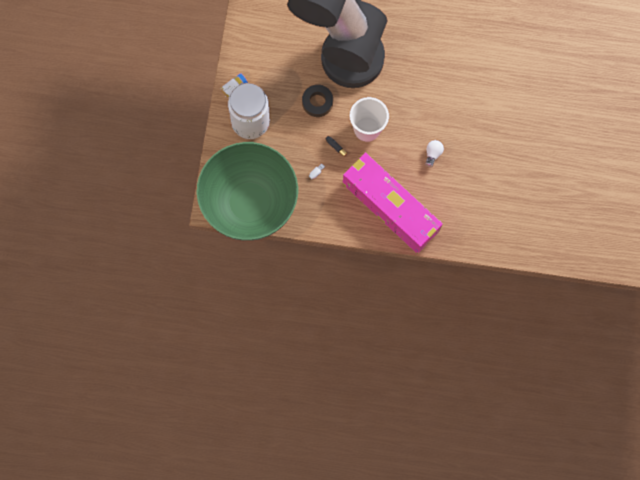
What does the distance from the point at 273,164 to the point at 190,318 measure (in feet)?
2.383

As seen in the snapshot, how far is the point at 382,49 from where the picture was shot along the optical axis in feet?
7.750

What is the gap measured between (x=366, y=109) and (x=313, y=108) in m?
0.106

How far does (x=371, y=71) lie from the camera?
7.711 ft

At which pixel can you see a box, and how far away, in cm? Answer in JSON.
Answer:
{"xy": [391, 203], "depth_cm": 225.6}

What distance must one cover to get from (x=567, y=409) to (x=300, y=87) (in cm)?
107.2

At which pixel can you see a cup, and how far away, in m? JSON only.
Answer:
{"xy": [368, 118], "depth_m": 2.359}

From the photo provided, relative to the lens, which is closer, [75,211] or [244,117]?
[244,117]

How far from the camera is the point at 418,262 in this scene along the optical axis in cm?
293.7

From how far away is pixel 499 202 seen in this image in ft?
7.624

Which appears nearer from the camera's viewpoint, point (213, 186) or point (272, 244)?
point (213, 186)

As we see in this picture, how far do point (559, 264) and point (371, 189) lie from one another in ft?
1.300

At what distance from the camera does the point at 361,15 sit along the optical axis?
2215 millimetres

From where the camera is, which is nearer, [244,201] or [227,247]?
[244,201]

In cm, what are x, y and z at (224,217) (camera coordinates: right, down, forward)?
(-18.6, -4.4, 229.5)

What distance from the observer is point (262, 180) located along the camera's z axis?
2.320 m

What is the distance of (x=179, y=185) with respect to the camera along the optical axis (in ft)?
9.770

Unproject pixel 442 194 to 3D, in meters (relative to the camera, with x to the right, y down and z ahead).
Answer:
(0.242, -0.090, 2.326)

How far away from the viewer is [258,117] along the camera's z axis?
224.8cm
